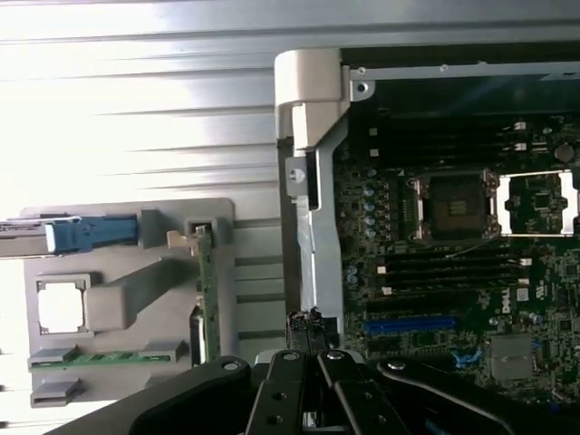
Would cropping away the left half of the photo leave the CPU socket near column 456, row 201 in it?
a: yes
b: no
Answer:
a: yes
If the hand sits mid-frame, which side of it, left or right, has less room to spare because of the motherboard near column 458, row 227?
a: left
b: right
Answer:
b: right
